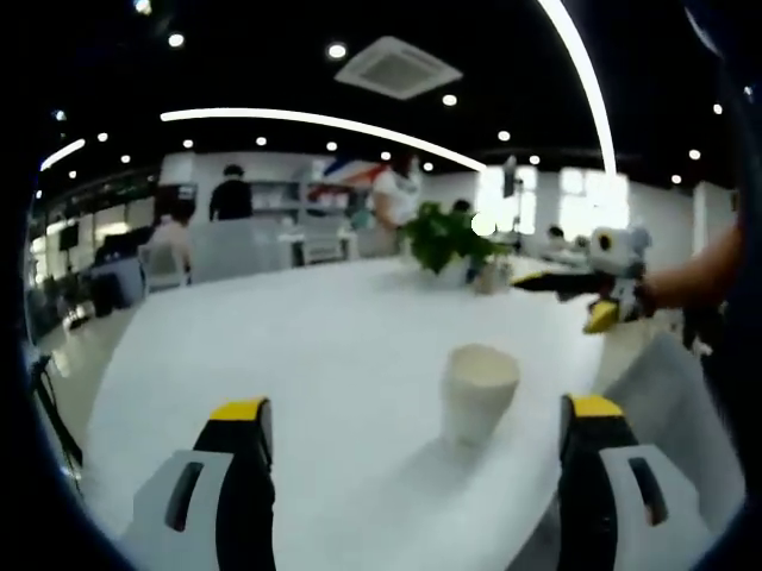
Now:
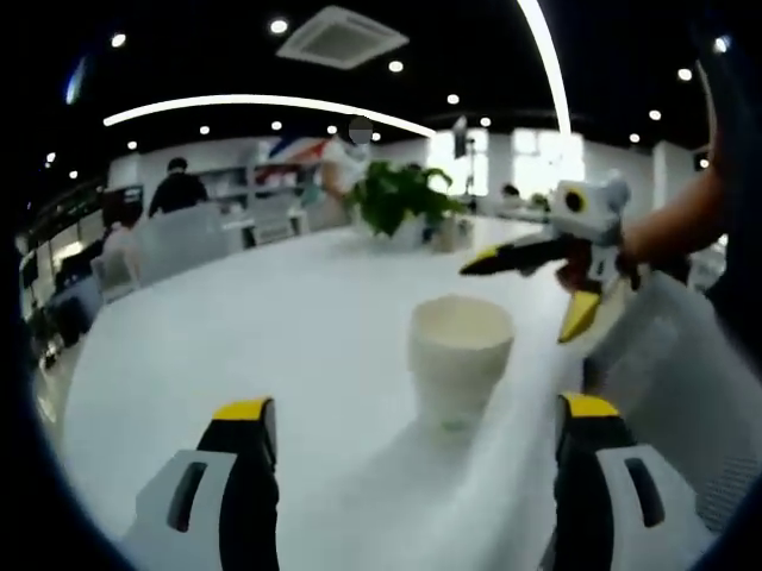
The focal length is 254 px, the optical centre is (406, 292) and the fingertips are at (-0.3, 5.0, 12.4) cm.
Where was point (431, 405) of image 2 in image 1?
[454, 425]
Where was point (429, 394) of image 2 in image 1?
[453, 416]
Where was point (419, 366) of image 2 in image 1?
[449, 395]
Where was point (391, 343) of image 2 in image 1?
[427, 373]
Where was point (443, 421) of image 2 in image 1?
[461, 439]
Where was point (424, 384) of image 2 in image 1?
[450, 409]
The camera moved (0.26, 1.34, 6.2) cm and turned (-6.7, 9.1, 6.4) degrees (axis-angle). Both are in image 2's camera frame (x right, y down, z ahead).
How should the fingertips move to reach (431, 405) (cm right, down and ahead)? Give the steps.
In image 1: (454, 425)
Lens distortion: too large to triangulate
Depth by eye ≈ 17.9 cm
Right of the camera ≈ 1.9 cm
Down from the camera ≈ 8.5 cm
Offset = (right, down, depth) - fingertips = (1.9, 8.5, 17.9) - (-0.3, 5.0, 12.4) = (2.2, 3.5, 5.5) cm
Is that point where the fingertips would close? no
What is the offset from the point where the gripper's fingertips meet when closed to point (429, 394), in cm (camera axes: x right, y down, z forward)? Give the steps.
In image 1: (453, 416)
Lens distortion: too large to triangulate
Depth by eye ≈ 17.1 cm
Right of the camera ≈ 1.6 cm
Down from the camera ≈ 7.3 cm
Offset = (right, down, depth) - fingertips = (1.6, 7.3, 17.1) - (-0.3, 5.0, 12.4) = (1.9, 2.3, 4.7) cm
Is that point where the fingertips would close? no
